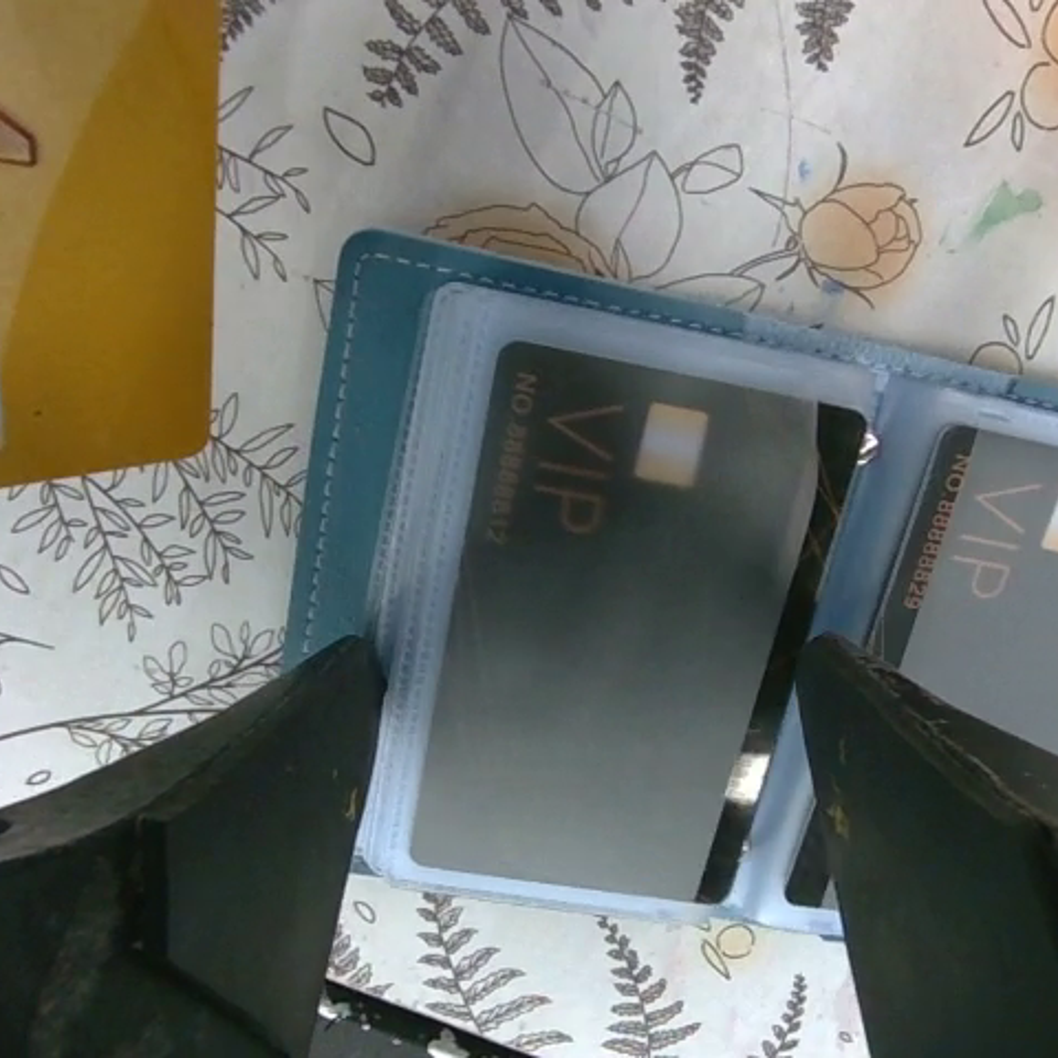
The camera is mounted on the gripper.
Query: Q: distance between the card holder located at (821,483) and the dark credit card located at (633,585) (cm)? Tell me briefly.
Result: They're about 3.1 centimetres apart.
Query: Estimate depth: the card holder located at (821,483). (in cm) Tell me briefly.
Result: 14.0 centimetres from the camera.
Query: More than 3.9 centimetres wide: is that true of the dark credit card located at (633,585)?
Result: Yes
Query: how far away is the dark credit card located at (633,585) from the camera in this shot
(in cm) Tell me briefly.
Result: That's 14.1 centimetres.
